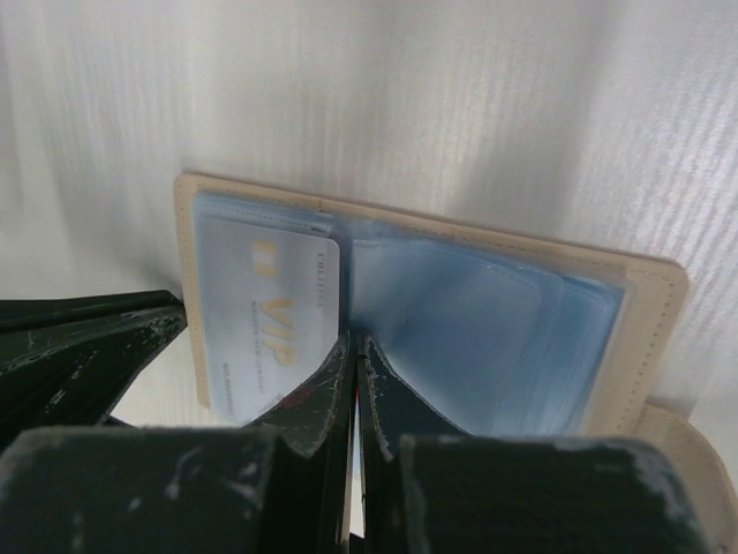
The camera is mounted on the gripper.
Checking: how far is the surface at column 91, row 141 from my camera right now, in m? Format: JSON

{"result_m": 0.173}

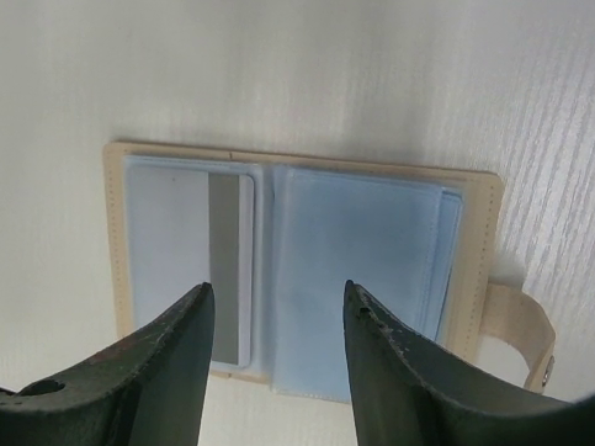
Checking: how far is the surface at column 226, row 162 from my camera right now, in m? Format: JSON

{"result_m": 0.189}

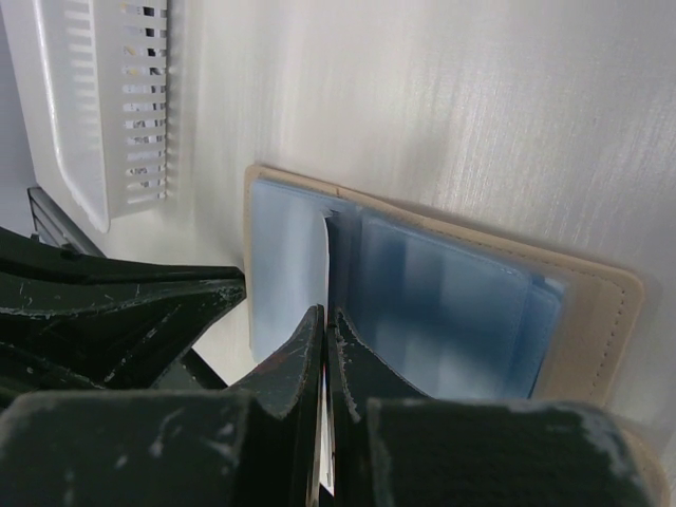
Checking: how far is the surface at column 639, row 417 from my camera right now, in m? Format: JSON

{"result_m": 0.098}

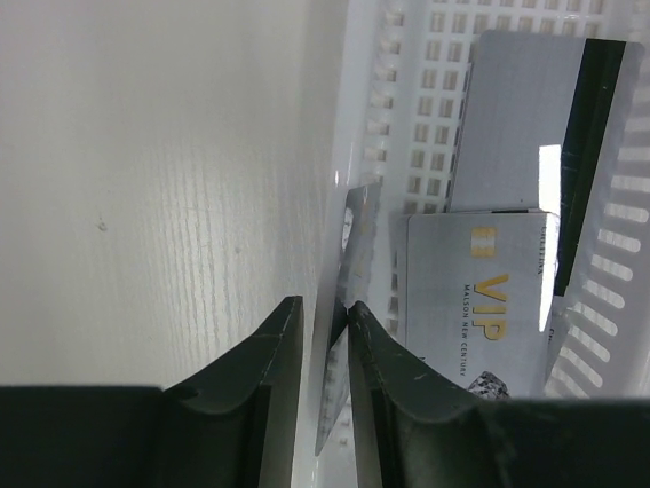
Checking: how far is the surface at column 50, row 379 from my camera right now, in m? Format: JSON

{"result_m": 0.214}

